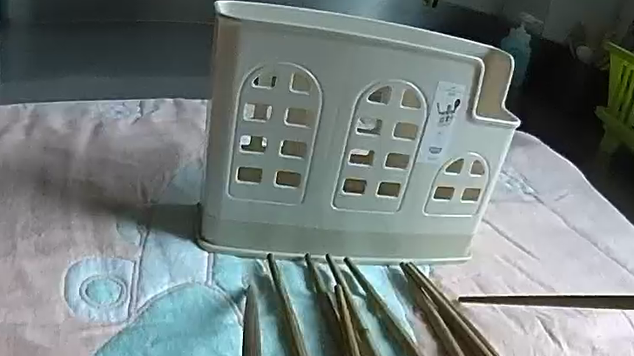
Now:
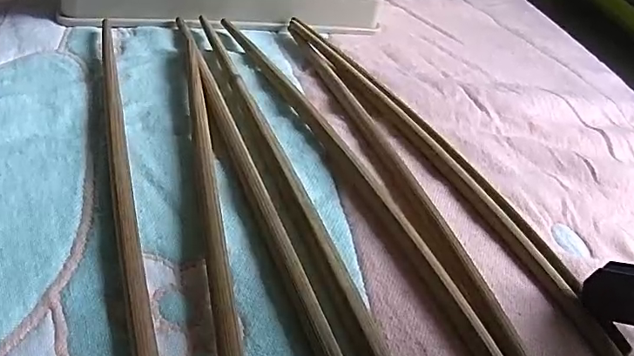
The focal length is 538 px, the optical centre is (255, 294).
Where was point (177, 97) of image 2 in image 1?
[318, 348]
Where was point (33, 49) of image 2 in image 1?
[184, 278]
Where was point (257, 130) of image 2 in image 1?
out of view
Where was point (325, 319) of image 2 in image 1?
out of view
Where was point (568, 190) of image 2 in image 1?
out of view
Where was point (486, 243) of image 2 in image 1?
out of view
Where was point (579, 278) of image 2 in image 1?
out of view
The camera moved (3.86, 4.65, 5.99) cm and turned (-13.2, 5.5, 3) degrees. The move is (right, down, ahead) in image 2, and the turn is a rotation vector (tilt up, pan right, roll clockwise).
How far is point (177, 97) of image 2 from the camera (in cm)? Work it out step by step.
Match in image 1: (318, 348)
Lens distortion: too large to triangulate
Depth ≈ 21.5 cm
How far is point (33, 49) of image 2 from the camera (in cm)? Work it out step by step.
Match in image 1: (184, 278)
Lens distortion: too large to triangulate
Depth ≈ 22.9 cm
